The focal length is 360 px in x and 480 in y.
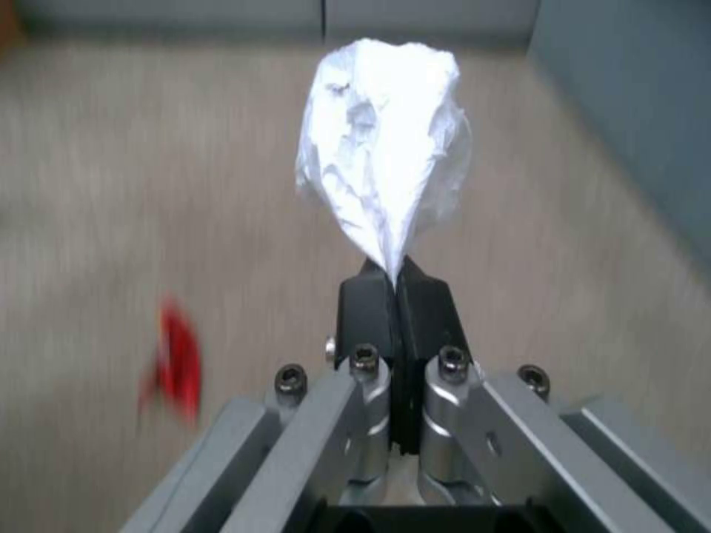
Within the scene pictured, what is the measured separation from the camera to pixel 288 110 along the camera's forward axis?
61.3cm

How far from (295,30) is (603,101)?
0.526 metres

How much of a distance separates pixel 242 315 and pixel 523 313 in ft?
0.873

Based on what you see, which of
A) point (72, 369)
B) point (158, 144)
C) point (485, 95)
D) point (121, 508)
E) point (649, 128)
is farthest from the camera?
point (485, 95)

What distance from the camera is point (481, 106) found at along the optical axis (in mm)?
642

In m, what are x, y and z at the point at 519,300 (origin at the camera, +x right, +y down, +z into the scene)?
(0.161, 0.027, 0.354)

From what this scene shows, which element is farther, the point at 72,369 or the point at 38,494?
the point at 72,369

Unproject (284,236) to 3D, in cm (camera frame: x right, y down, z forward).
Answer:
(-8.2, -2.4, 41.0)

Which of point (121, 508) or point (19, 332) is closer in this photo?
point (121, 508)

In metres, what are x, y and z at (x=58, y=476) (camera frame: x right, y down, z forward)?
(-0.198, 0.106, 0.238)

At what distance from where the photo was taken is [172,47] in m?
0.694

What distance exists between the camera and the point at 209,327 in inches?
12.73

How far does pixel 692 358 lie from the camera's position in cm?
31.5

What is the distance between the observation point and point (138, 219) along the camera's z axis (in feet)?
1.383

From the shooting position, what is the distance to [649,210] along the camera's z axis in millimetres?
419

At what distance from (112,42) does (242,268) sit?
0.570 m

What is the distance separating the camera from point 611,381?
29.7 cm

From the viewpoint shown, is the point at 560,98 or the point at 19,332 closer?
the point at 19,332

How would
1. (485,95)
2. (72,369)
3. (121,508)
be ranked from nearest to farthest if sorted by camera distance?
(121,508), (72,369), (485,95)

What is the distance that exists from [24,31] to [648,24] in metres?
1.000

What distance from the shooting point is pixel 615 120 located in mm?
470

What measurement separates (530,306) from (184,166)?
0.454 meters

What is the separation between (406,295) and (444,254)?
0.949 ft
